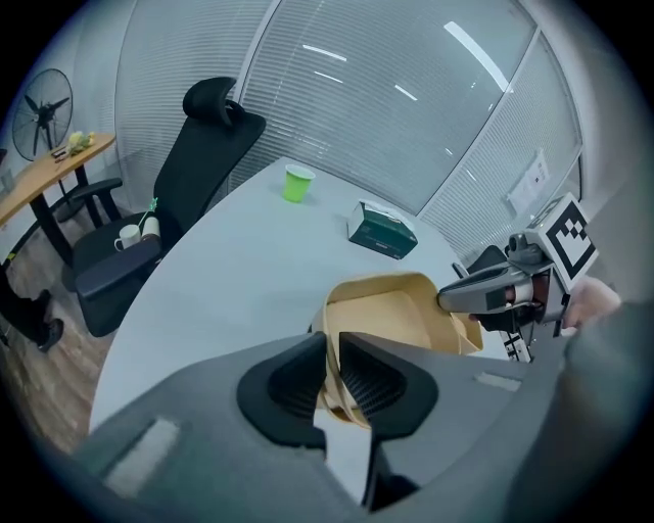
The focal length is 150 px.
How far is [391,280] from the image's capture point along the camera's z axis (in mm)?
171

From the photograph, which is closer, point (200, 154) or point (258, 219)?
point (258, 219)

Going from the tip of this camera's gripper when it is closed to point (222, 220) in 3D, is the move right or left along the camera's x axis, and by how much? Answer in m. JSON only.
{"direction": "left", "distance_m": 0.199}

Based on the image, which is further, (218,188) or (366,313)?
(218,188)

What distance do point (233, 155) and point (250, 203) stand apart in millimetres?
264

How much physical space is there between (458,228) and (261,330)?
1.220 meters

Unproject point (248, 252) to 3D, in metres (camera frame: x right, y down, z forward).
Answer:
(-0.123, -0.009, 0.224)

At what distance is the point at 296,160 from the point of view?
63.7cm

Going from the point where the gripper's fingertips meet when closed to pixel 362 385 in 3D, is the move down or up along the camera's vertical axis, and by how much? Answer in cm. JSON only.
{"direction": "down", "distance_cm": 2.6}

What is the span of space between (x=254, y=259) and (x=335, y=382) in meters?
0.192

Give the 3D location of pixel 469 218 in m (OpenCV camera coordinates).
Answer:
(0.933, -0.270, 0.796)

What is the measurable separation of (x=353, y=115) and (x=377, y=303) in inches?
28.74

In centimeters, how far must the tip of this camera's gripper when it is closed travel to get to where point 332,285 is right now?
14.0

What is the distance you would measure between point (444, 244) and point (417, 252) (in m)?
0.394

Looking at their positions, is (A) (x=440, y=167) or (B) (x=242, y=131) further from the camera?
(A) (x=440, y=167)

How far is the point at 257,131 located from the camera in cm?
38.2

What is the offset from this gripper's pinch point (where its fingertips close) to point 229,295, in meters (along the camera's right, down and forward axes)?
(-0.131, -0.007, 0.061)

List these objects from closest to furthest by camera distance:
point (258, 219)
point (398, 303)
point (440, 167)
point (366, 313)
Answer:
point (366, 313), point (398, 303), point (258, 219), point (440, 167)

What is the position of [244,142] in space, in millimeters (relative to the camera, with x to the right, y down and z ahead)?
(-265, -369, 386)

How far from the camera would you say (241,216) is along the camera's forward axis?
26.8 cm

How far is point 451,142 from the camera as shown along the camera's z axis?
0.519m

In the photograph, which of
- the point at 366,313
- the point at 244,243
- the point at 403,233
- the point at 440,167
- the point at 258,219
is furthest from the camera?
the point at 440,167

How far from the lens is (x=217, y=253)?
0.199 m

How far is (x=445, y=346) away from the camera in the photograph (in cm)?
15.2

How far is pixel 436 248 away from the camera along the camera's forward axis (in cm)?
60.6

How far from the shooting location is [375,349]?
7.9cm

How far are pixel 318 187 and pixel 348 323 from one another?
47.0 cm
